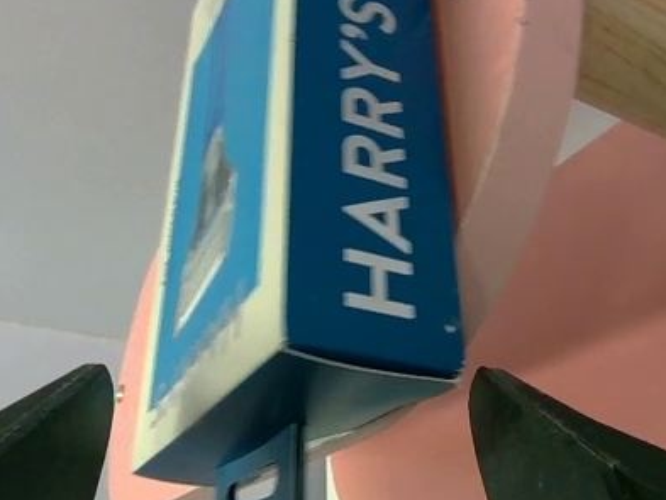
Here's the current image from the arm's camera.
Is the point at 519,80 less than 5 cm from the camera?
no
Is the point at 204,277 less than 10 cm from the camera?
no
Is the point at 119,34 less than 90 cm from the camera?
yes
Is the point at 514,285 less than 20 cm from the camera?
no
Is the point at 31,327 less than 34 cm from the camera?
no
Is the point at 558,188 less than 20 cm from the camera?
no
